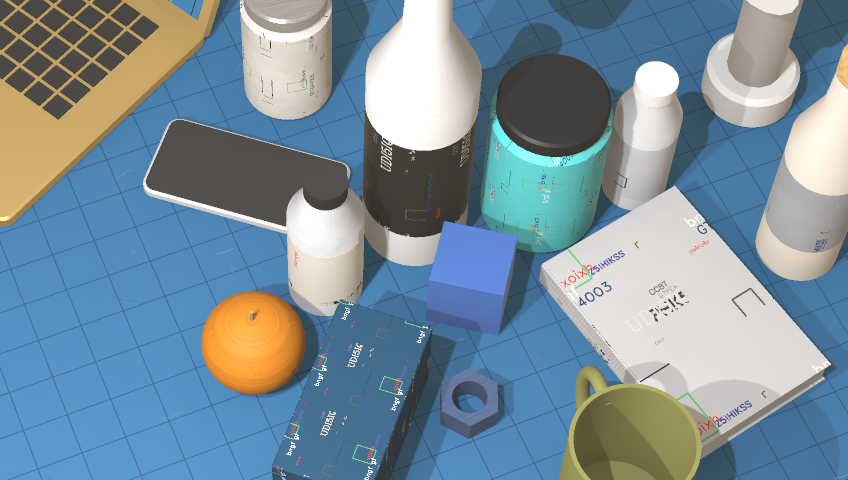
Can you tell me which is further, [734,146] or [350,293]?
[734,146]

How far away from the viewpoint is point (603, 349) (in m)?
1.48

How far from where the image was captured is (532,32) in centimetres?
163.8

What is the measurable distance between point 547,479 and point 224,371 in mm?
231

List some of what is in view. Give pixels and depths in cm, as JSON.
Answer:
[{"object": "jar", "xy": [546, 151], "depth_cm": 142.3}, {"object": "book", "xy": [684, 318], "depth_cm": 148.5}]

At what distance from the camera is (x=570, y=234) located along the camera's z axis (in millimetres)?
1518

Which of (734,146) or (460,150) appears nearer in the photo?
(460,150)

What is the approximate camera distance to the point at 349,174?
5.104 feet

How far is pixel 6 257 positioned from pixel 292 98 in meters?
0.24

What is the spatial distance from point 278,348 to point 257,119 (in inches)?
9.16

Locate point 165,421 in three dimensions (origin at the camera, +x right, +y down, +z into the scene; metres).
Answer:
(-0.177, 0.124, 1.454)

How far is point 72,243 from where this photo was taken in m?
1.52

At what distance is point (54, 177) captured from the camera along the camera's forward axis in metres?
1.54

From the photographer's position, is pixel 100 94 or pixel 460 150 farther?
pixel 100 94

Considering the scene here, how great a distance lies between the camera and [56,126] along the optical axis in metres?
1.56

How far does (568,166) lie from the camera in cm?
143.4

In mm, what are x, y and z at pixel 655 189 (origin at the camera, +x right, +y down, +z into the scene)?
(168, -37, 1538)

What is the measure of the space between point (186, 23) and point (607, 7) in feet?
1.07
